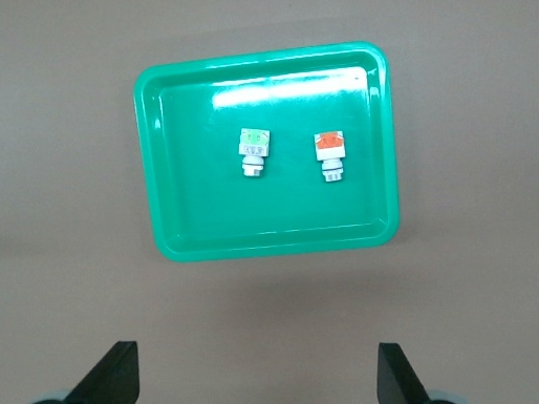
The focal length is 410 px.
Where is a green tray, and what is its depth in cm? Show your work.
Pixel: (273, 232)
Opposite edges: (143, 166), (395, 141)
Size in pixels = sqrt((395 - 143)^2 + (166 - 141)^2) = 253 px
True size ≈ 33.1 cm
Depth = focal length * true size / size in pixels = 410 * 33.1 / 253 = 53.6 cm
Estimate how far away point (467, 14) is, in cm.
51.5
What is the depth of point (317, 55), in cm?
51.1
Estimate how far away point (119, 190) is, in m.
0.578
